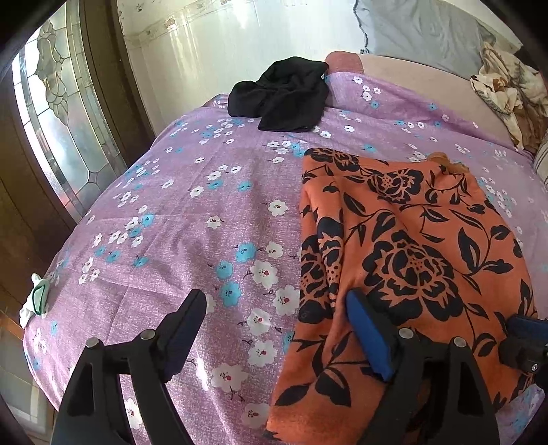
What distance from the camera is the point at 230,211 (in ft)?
0.770

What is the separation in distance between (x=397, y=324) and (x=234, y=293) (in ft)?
0.388

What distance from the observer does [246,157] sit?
13.03 inches

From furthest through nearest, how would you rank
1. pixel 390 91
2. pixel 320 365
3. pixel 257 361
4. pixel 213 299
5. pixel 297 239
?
pixel 390 91, pixel 297 239, pixel 213 299, pixel 257 361, pixel 320 365

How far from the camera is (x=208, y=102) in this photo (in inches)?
25.34

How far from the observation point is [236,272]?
0.172 metres

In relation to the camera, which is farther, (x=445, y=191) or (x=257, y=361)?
(x=445, y=191)

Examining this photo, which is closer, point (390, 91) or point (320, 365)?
point (320, 365)

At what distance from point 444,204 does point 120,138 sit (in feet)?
3.429

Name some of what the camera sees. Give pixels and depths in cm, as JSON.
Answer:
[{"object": "crumpled black garment", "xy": [284, 96], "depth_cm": 39.9}, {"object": "folded orange floral garment", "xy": [411, 260], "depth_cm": 10.6}, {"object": "bare purple flowered bedsheet", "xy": [192, 232], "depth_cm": 21.8}]

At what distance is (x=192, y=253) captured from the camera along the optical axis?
7.60 inches

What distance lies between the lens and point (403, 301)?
91 millimetres

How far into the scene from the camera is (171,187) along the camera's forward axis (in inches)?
12.02

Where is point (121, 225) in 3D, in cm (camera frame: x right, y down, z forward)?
(-22.6, -1.4, 25.4)

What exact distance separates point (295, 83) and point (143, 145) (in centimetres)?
75.4

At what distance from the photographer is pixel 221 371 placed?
4.39 inches

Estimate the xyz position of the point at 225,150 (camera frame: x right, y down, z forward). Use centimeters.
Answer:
(-9.0, -16.1, 36.9)

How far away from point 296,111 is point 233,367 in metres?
0.473
